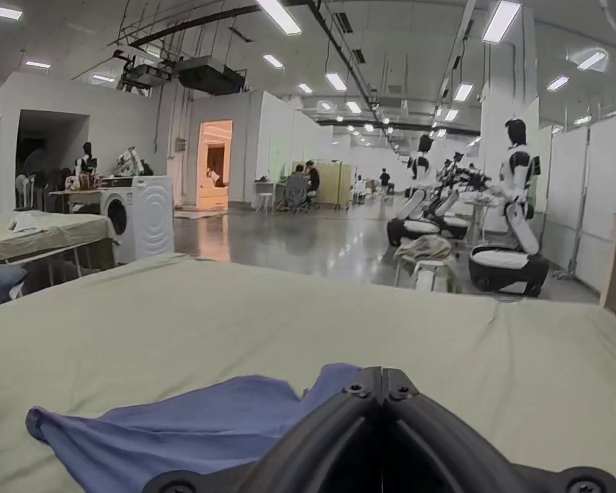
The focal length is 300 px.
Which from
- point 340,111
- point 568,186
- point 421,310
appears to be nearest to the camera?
point 421,310

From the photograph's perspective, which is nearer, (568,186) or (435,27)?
(568,186)

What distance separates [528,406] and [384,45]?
9.058m

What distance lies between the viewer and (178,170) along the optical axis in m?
7.797

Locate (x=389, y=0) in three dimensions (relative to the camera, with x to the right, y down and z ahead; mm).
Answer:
(1514, -5808, 5226)

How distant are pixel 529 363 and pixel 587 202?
306.3 cm

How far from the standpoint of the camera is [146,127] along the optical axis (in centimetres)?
713.2

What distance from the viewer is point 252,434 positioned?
0.383 metres

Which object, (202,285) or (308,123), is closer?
(202,285)

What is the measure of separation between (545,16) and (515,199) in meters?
6.106

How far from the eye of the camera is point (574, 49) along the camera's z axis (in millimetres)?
4075

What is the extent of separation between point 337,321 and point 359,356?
17.6 cm

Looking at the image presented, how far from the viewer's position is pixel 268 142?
7746mm

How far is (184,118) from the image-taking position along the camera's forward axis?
762.9 centimetres

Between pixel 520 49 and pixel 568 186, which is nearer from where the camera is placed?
pixel 568 186

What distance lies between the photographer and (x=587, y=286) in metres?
2.086

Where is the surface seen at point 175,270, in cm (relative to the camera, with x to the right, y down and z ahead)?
(-55.1, 9.4, 116.3)

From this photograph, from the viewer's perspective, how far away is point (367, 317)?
0.798 meters

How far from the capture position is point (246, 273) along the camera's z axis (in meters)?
1.163

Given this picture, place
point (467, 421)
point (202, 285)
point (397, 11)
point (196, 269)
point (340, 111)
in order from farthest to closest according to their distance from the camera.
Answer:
point (340, 111) → point (397, 11) → point (196, 269) → point (202, 285) → point (467, 421)

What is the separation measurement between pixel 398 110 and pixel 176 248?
7.393 metres

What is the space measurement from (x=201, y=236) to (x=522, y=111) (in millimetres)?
6462

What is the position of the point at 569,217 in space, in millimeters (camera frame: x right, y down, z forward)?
(3066, -363, 2555)
